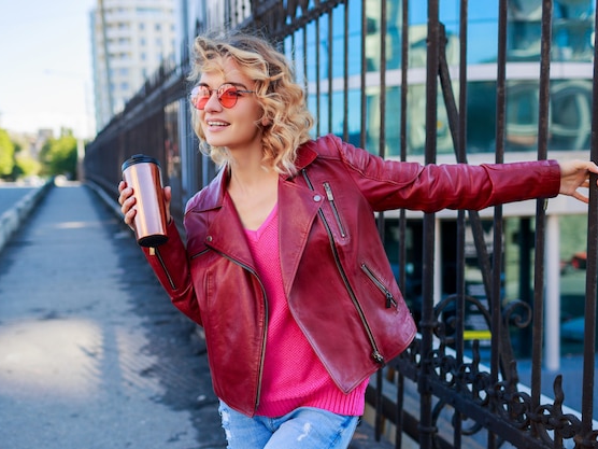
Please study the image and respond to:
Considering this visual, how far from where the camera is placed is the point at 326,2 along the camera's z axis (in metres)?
3.74

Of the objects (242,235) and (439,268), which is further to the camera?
(439,268)

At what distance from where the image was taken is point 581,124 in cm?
1545

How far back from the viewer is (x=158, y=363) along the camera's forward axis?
5396 millimetres

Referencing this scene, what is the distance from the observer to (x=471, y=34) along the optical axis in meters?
14.7

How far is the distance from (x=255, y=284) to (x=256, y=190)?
338 mm

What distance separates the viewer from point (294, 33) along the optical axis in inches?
159

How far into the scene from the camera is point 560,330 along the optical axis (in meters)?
17.0

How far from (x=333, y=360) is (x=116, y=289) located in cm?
686

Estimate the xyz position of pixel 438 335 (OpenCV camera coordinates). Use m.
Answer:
(0.65, 0.51, 3.17)

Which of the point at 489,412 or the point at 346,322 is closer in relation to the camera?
the point at 346,322

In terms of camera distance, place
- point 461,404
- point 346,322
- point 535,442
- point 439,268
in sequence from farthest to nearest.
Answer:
point 439,268
point 461,404
point 535,442
point 346,322

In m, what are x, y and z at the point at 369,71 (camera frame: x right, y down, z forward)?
(1.50, -3.26, 14.56)

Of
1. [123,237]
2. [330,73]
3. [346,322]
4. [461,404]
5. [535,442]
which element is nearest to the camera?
[346,322]

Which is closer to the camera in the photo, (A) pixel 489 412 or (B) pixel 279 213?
(B) pixel 279 213

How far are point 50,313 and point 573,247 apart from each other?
13.3 meters

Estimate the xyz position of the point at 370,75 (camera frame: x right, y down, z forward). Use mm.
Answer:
(1512, -3139, 14445)

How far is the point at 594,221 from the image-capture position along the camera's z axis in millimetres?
2248

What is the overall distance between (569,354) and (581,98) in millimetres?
6114

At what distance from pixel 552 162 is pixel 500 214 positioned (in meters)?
0.62

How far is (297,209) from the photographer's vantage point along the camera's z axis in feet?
6.84

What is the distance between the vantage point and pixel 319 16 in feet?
12.7

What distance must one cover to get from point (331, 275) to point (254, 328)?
289mm
